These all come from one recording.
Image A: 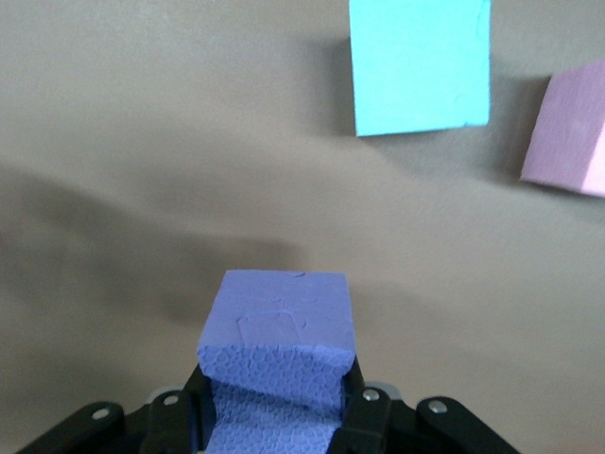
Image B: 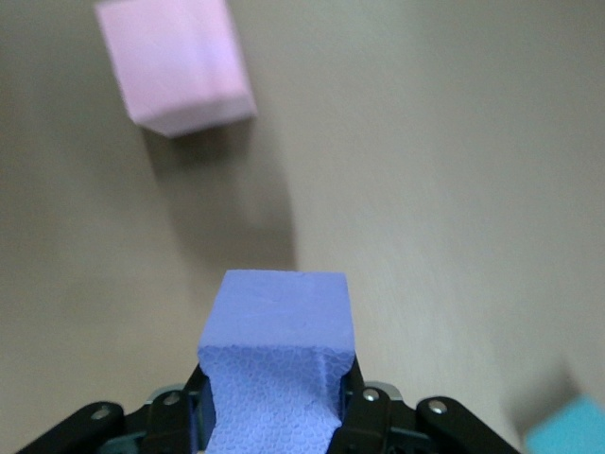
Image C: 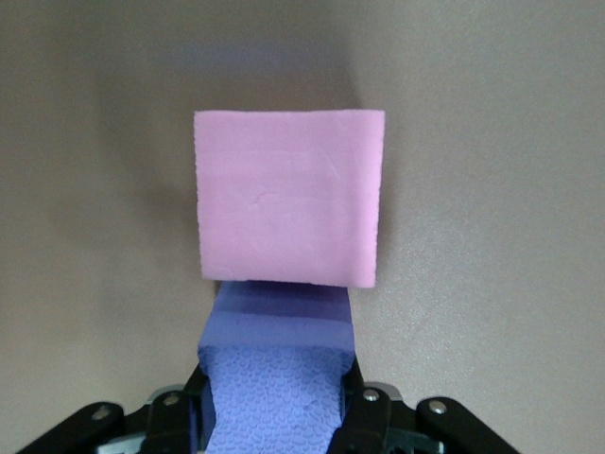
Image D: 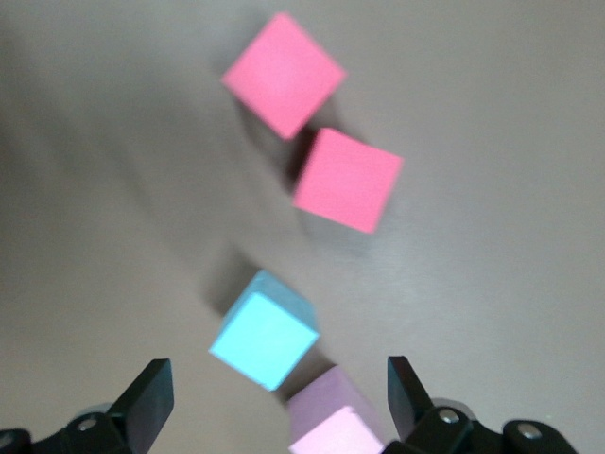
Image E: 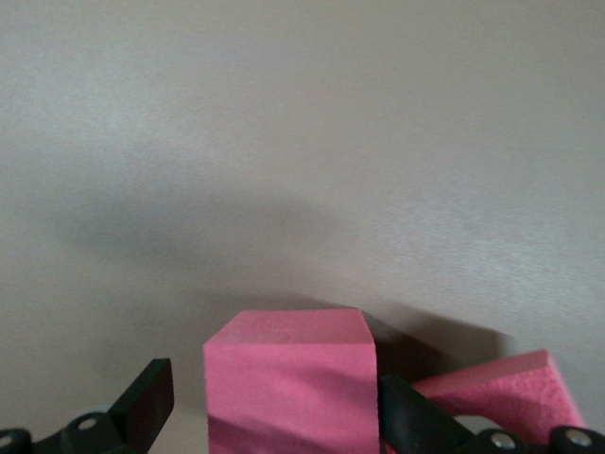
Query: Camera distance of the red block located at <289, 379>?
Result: 12.1 cm
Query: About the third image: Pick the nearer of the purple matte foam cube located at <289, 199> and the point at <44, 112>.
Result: the purple matte foam cube located at <289, 199>
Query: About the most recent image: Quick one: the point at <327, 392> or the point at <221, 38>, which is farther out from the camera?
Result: the point at <221, 38>
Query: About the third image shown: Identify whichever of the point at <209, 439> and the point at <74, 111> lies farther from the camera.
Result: the point at <74, 111>
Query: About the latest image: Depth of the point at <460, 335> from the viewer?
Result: 17.6 cm
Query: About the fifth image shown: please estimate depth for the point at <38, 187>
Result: 19.2 cm
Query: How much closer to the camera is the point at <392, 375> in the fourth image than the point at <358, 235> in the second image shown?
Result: 11.8 cm
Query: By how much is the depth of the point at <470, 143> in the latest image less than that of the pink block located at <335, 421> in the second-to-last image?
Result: 11.4 cm
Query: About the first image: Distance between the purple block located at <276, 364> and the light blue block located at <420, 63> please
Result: 13.7 cm
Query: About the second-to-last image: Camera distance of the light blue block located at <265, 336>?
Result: 27.3 cm
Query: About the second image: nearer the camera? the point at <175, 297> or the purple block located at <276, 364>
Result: the purple block located at <276, 364>
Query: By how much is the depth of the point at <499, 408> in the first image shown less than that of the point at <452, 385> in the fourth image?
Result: 9.8 cm
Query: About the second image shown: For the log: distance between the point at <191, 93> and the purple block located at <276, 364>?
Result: 13.8 cm
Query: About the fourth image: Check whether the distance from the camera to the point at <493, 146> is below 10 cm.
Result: no
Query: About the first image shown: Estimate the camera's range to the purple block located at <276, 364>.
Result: 12.8 cm
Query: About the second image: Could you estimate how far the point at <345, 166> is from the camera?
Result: 25.1 cm
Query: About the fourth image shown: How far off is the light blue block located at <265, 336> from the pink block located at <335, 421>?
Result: 9.4 cm
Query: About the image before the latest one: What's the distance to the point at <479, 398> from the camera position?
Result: 35.8 cm
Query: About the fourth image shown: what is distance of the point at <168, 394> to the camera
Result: 14.6 cm
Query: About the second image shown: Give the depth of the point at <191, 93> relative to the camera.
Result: 18.5 cm
